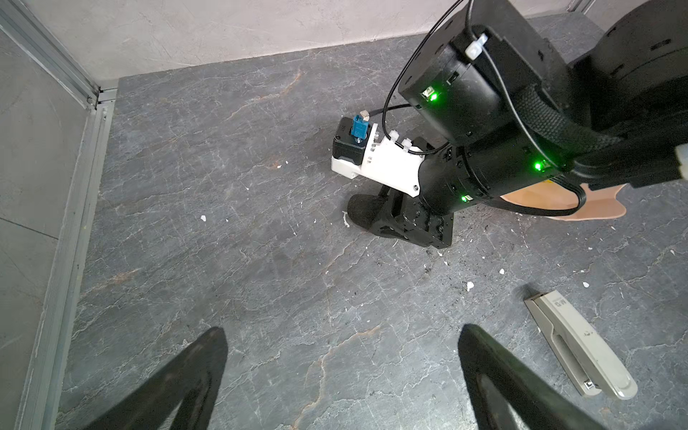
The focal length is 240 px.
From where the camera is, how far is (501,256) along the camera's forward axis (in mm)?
338

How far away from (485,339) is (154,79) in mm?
643

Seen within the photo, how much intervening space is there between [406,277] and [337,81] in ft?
1.237

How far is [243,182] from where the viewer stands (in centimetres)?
37.7

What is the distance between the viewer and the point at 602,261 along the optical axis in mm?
340

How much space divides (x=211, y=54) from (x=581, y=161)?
1.968 ft

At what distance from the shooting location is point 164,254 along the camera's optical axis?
1.070ft

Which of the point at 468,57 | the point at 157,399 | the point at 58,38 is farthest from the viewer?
the point at 58,38

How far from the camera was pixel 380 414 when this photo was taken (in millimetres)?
260

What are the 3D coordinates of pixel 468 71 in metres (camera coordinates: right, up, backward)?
(0.078, 0.080, -0.150)

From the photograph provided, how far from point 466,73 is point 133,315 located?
416 millimetres

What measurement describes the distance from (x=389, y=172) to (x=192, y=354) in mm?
205

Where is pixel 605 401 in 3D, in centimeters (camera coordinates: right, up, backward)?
(29.6, -20.4, -27.1)

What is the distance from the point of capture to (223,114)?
43.9 centimetres

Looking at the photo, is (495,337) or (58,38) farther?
(58,38)

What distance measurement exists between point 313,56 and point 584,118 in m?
0.498

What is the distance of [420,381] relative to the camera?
0.897ft

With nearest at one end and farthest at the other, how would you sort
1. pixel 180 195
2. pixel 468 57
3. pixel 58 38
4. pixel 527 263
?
pixel 468 57
pixel 527 263
pixel 180 195
pixel 58 38

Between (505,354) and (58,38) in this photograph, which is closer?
(505,354)

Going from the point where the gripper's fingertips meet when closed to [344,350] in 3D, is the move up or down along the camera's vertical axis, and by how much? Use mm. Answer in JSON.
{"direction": "down", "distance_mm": 107}

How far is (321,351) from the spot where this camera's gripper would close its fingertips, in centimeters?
21.8

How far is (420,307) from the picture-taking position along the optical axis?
0.306 m

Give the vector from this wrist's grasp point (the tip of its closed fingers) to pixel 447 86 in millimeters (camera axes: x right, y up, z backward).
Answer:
(68, 124, -62)

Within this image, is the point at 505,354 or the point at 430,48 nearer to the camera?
the point at 505,354

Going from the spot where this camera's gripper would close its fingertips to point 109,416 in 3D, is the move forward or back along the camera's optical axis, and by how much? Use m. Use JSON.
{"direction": "back", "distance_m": 0.035}

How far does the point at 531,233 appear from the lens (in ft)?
1.162

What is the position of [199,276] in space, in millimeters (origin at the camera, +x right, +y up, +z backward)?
(-189, -83, -315)
